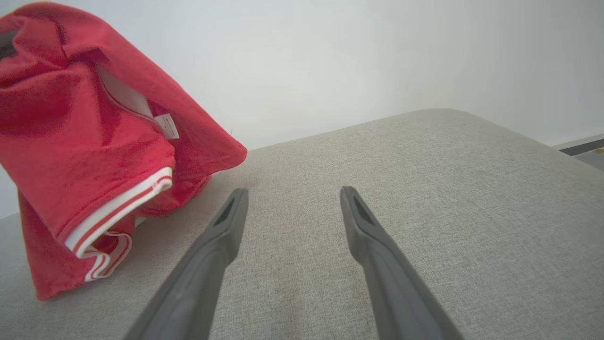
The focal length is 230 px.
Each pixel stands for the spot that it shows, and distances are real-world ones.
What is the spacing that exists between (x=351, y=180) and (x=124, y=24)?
1.863 feet

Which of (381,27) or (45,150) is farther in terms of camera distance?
(381,27)

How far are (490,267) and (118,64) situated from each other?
32.2 cm

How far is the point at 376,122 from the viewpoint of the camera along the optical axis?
442 millimetres

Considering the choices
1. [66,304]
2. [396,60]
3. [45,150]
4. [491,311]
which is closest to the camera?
[491,311]

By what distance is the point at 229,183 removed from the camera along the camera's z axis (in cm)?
33.2

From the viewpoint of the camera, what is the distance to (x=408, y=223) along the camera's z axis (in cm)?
21.3

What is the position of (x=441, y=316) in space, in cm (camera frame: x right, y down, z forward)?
(3.3, 3.1, 5.5)

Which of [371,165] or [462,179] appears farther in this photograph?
[371,165]

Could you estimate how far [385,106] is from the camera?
0.59 m

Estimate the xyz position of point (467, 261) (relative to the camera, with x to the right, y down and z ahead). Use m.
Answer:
(0.126, 0.056, 0.175)

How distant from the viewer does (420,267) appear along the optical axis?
179mm

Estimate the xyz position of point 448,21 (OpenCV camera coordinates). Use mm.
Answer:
(326, -374, 504)

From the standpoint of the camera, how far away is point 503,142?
0.992 ft

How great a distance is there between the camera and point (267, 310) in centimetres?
17.4

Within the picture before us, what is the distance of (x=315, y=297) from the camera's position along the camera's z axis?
175 mm

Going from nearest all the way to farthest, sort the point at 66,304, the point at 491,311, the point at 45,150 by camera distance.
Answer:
1. the point at 491,311
2. the point at 45,150
3. the point at 66,304

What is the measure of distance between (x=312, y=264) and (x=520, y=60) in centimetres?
74.8

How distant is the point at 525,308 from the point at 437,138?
24.7 cm

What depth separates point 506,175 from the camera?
24.4 cm

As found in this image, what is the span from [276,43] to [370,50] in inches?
8.39

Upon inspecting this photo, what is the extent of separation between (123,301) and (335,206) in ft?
0.71
